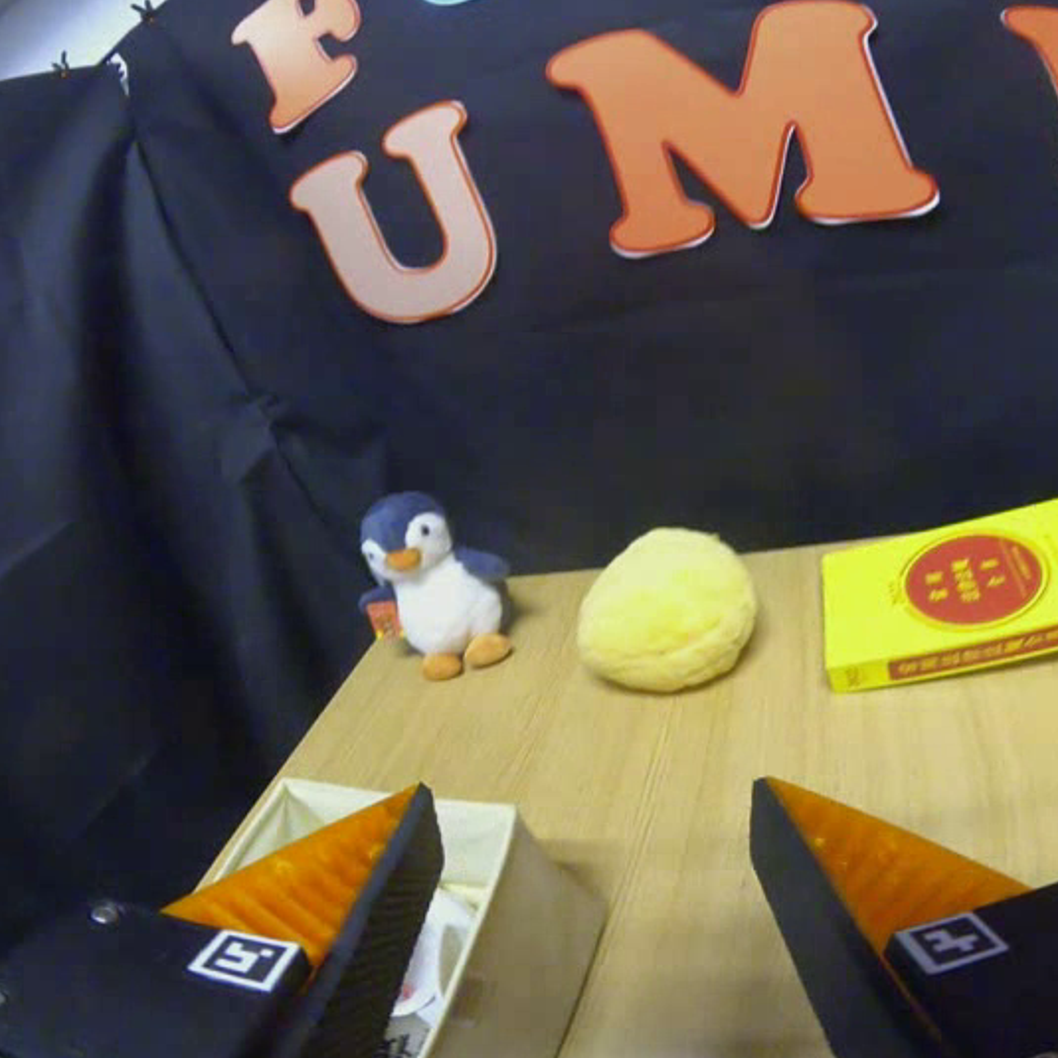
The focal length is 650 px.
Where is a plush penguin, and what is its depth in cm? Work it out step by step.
Location: (434, 578)
Edge pixels: (376, 586), (501, 586)
Size in the image = 501 − 376 = 125 px
Actual size ≈ 14.2 cm
Distance from the camera = focal length × actual size / size in the image = 650 × 14.2 / 125 = 73.8 cm
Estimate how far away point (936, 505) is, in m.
0.724
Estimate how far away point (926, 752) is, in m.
0.409
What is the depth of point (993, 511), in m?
0.697
